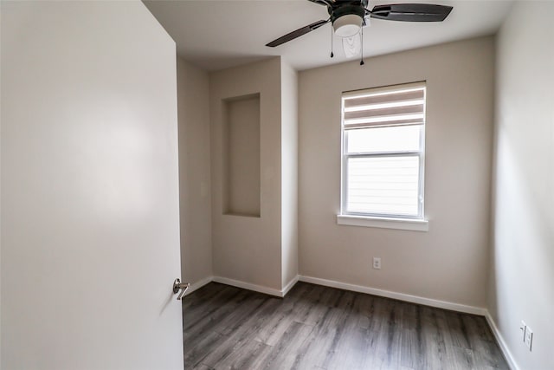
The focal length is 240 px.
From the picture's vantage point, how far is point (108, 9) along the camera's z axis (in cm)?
75

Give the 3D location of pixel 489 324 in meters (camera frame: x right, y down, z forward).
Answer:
(1.89, 1.24, 2.17)

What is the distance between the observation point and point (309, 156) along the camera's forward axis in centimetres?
303

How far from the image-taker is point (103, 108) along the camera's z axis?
2.39ft

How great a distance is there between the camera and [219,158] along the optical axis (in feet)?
10.1

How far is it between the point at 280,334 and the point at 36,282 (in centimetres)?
195

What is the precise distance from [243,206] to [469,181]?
2440 millimetres

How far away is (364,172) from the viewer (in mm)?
2803

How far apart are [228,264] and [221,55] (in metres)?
2.45

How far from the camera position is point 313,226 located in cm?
304

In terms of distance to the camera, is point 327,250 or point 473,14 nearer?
point 473,14

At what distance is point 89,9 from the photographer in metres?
0.69

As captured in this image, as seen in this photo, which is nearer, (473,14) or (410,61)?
(473,14)

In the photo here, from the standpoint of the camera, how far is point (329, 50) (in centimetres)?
251

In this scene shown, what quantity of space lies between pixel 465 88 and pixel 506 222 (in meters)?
1.27

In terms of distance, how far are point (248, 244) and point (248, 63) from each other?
213cm

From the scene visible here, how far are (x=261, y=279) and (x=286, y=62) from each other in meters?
2.52

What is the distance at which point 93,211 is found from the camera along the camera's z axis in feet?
2.29

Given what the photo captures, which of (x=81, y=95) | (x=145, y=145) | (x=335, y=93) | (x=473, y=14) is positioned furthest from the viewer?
(x=335, y=93)

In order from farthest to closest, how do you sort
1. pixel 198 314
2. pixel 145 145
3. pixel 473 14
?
pixel 198 314, pixel 473 14, pixel 145 145

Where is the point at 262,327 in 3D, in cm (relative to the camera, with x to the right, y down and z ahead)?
(-13, 128, 219)

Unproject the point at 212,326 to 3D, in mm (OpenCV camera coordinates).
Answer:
(-586, 1281, 2211)
